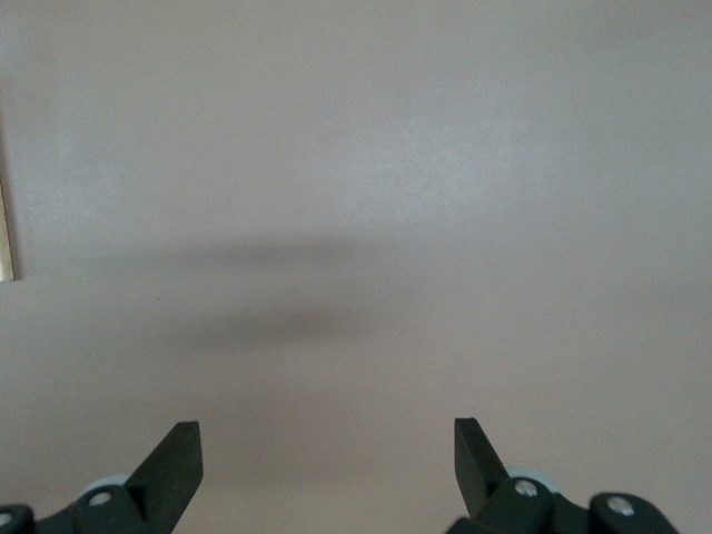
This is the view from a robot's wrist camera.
pixel (x=155, y=308) camera distance ... 56.5 centimeters
pixel (x=33, y=144) camera distance ... 53.4 centimeters
pixel (x=427, y=340) camera distance ... 56.4 centimeters
